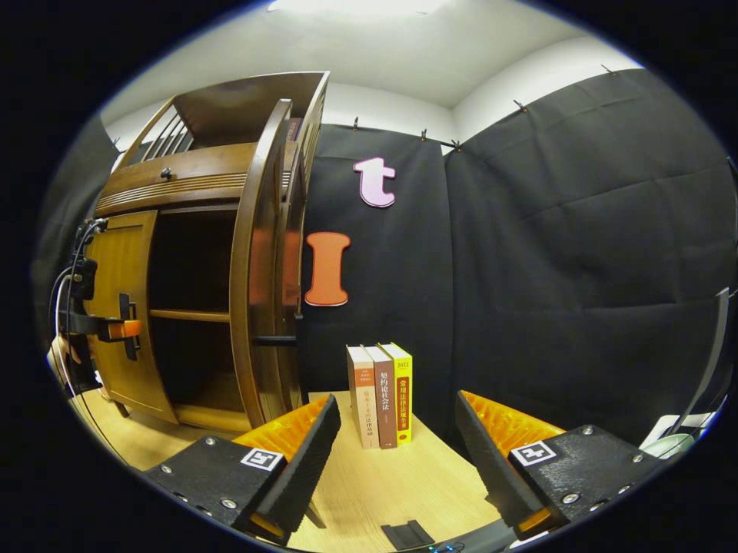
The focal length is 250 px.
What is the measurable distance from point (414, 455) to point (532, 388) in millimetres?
585

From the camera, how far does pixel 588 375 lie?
48.1 centimetres

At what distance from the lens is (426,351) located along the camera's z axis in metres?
1.12

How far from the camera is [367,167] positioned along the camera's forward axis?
3.908 ft

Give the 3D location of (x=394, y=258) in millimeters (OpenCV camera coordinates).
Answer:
(120, -97, 1155)

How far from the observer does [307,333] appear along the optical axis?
102.7 centimetres

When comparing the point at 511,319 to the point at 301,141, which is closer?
the point at 301,141

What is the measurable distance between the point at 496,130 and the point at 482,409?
1.44m

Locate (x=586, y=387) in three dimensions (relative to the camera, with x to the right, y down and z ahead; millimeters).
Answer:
(674, 398, 469)

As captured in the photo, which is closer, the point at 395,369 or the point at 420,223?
the point at 395,369

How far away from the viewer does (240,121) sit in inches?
28.10

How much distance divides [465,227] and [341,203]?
0.65 metres

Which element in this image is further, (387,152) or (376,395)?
(387,152)

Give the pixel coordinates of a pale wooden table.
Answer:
[391,476]

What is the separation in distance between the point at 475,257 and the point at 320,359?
3.001 feet

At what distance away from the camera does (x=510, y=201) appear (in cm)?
92.0

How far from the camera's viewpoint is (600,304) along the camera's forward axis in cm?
50.1

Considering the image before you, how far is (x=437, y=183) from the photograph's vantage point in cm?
128.6
